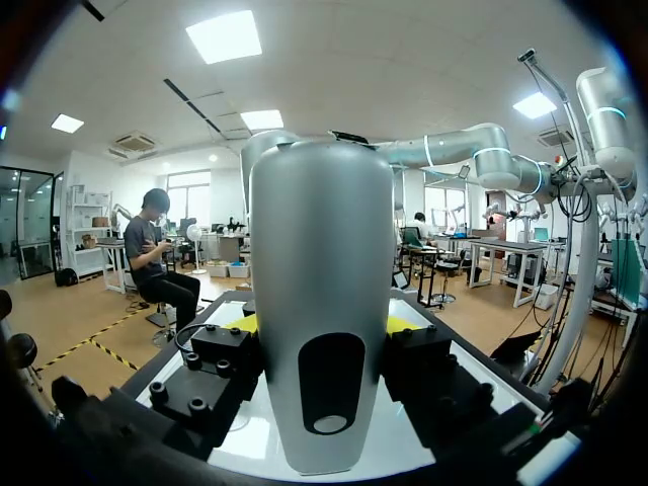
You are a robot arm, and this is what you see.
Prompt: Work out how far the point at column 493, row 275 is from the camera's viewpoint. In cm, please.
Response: 326.7 centimetres

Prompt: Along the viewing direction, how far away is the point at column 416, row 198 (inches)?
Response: 198.5 inches

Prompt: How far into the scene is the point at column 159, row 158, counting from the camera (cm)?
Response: 348.5 centimetres

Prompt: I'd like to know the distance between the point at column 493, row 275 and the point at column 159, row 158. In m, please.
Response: 7.521 metres

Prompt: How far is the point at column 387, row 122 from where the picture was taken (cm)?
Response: 300.1 centimetres

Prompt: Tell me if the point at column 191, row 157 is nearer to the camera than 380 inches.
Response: Yes

